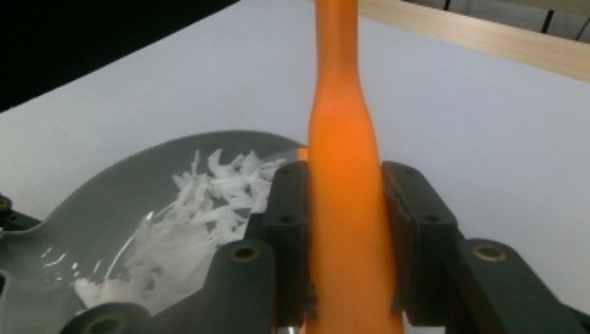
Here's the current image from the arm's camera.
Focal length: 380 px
Find the real distance, not the image one, between the brush handle @ [344, 215] and pixel [203, 147]. Give it in centimetres. Digits only.
=> 17.3
Find the real distance, not the image one, between pixel [370, 172] and pixel [206, 46]. Give it in centimetres. Digits only.
=> 36.8
Find the real distance, not the image one, between the dustpan @ [117, 215] and pixel [304, 91]. Give it in centimetres. Digits only.
=> 18.2
Find the real distance, not the image one, between pixel [452, 35] and pixel [514, 13]. Give it in centimetres. Digits only.
=> 167.5
Find the depth of pixel [203, 147]. Give it in centimetres. Digits only.
=> 24.9
Compare the depth of the dustpan @ [117, 215] and the brush handle @ [344, 215]. Which is farther?
=> dustpan
